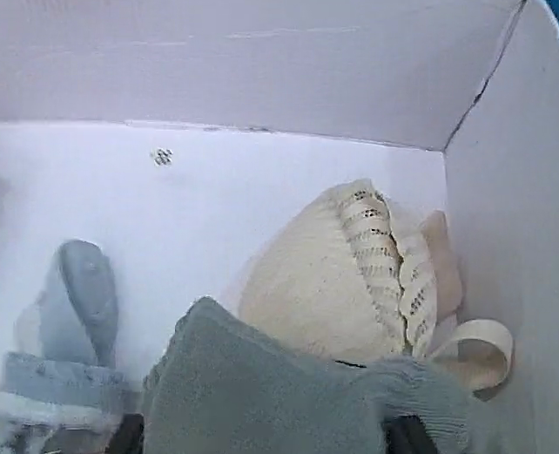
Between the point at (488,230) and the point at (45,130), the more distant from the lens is the point at (45,130).
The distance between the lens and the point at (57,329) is 187 millimetres.
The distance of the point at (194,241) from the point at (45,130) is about 104 millimetres.
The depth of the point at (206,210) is 230 millimetres.
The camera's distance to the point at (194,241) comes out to 223 millimetres.
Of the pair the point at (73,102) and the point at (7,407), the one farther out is the point at (73,102).
